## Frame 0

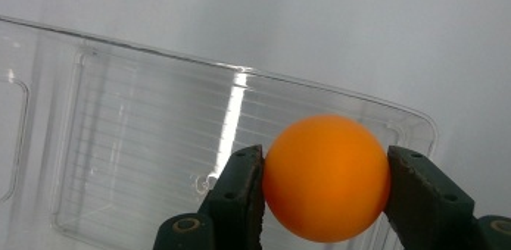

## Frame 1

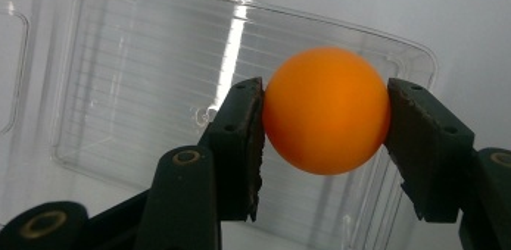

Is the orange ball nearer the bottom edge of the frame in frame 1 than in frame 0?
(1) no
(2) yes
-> 1
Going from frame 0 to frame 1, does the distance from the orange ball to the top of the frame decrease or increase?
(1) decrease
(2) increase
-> 1
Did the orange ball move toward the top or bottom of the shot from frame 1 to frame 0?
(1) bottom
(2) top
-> 1
